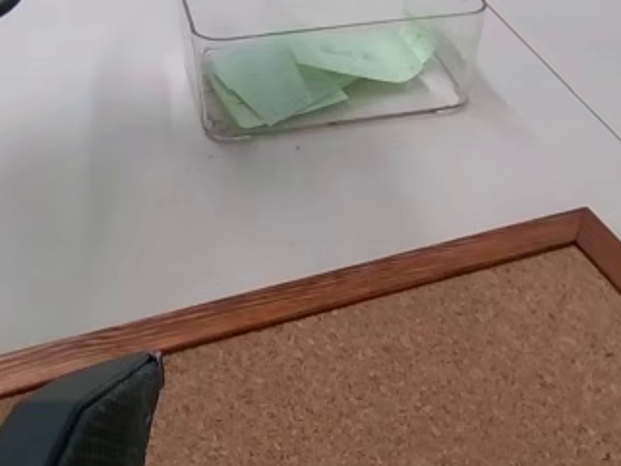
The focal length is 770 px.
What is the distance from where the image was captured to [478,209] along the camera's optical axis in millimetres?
344

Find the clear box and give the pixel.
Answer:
(333, 57)

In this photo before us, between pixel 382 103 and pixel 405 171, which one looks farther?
pixel 382 103

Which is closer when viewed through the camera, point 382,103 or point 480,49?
point 382,103

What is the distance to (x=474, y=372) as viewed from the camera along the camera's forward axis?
261mm

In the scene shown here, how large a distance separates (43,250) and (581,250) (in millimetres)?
221

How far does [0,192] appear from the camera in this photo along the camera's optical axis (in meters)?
0.34

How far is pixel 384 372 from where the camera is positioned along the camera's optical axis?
10.22 inches

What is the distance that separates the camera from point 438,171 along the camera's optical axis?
14.40 inches

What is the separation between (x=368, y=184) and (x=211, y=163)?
74 millimetres

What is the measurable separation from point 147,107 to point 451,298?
0.20 meters

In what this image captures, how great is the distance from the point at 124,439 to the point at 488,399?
18.8 centimetres

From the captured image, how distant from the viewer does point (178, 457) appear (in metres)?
0.23

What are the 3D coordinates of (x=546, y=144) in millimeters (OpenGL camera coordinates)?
(119, 44, -386)

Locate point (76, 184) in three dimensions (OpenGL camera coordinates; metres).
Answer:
(-0.105, 0.021, -0.347)

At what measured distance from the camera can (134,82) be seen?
1.357 feet

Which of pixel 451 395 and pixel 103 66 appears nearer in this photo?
pixel 451 395

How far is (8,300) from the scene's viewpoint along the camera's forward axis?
29.2 centimetres
